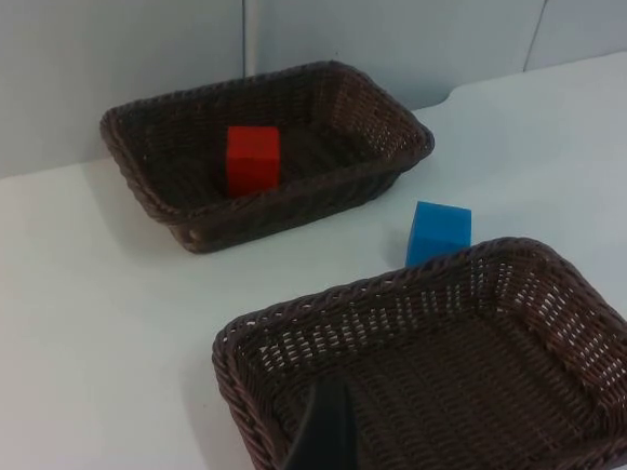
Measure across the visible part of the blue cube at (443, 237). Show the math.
Actual size: about 5.1 cm
Endpoints: (411, 233), (471, 241)
Size in pixels = sqrt((471 - 411)^2 + (241 - 233)^2) = 61 px
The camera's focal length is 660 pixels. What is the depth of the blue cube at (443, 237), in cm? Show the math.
Distance from the camera = focal length * actual size / size in pixels = 660 * 5.1 / 61 = 55.2 cm
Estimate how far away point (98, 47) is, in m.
0.625
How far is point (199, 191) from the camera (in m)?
0.652
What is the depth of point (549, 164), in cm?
74.1
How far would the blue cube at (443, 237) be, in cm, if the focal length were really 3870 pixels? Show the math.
Distance from the camera = focal length * actual size / size in pixels = 3870 * 5.1 / 61 = 323.6 cm
